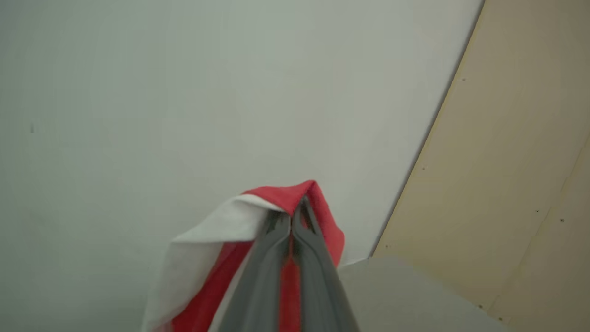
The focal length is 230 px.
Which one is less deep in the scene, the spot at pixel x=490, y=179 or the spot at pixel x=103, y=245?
the spot at pixel x=103, y=245
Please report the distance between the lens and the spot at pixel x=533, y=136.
approximately 62.5 centimetres
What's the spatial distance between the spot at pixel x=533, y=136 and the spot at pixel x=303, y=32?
approximately 73.1 centimetres
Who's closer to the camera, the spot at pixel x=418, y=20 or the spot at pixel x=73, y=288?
the spot at pixel x=73, y=288
